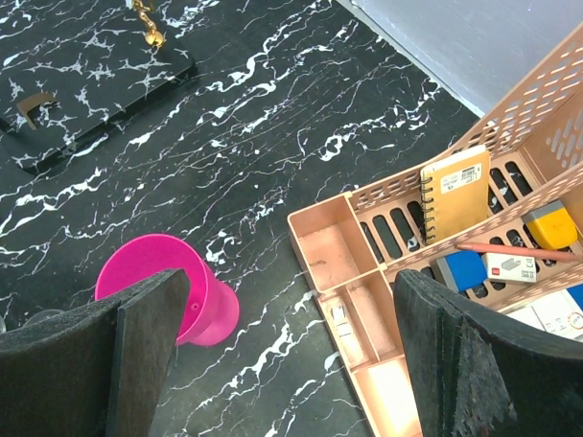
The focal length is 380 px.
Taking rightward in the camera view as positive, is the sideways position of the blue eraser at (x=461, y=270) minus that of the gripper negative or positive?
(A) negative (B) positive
B
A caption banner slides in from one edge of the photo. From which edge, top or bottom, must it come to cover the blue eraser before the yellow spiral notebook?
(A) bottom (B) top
A
